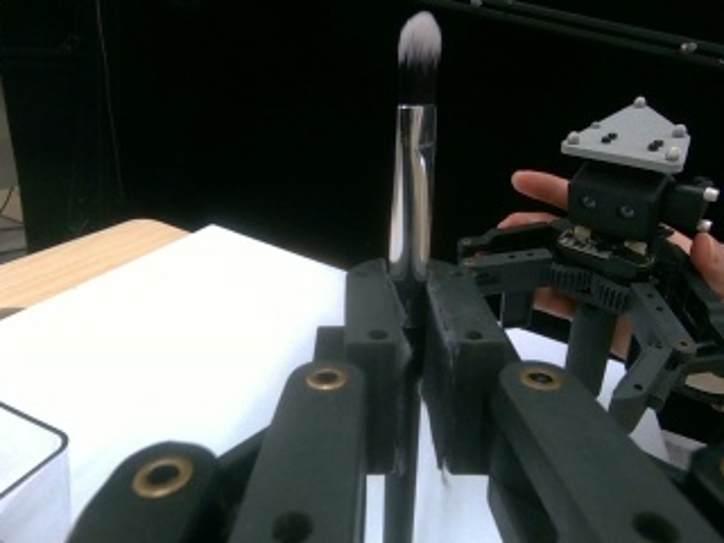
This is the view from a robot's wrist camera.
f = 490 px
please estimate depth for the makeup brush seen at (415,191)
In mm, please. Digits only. 93
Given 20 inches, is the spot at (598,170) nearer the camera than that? Yep.
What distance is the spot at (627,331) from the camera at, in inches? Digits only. 11.3
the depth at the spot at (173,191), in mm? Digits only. 1347
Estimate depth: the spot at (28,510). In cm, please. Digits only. 16.7
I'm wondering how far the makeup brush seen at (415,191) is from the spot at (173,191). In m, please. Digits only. 1.378
